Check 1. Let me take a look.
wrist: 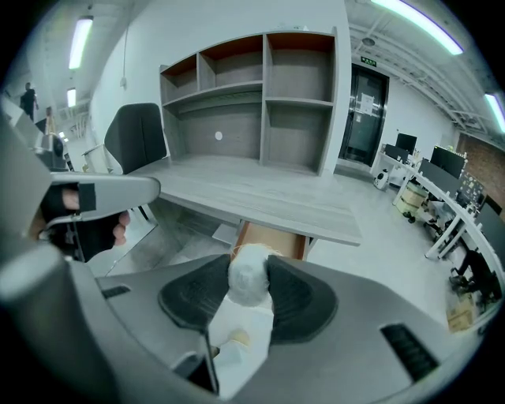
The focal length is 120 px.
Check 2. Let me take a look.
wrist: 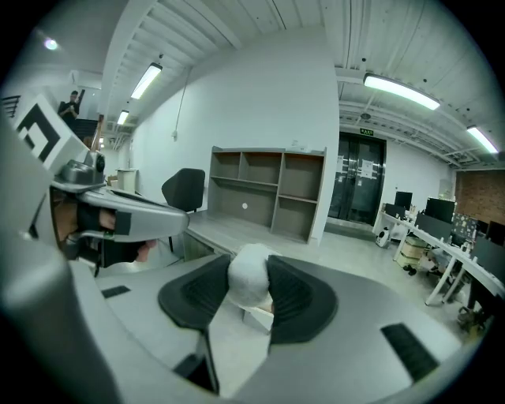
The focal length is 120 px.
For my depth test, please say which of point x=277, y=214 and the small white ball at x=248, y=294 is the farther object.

Point x=277, y=214.

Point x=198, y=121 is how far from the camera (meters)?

1.186 meters.

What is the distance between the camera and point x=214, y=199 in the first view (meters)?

0.309 meters.

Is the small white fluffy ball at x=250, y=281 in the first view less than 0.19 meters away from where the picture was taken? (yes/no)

Yes.

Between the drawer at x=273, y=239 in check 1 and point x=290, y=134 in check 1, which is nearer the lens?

The drawer at x=273, y=239 in check 1.

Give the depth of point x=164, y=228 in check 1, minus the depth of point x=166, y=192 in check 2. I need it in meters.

-0.122 meters.

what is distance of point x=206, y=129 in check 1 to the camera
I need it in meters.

0.641 meters.

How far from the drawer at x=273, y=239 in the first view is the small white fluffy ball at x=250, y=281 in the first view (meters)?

0.287 meters.

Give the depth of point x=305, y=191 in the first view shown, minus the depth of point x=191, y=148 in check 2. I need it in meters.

-0.942 meters.

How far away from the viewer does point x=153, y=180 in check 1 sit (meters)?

0.095 meters.

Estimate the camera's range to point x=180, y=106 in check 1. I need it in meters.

0.578 meters.

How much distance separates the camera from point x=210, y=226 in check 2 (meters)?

0.793 meters.

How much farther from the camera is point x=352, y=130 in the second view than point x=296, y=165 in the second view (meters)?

1.394 meters.

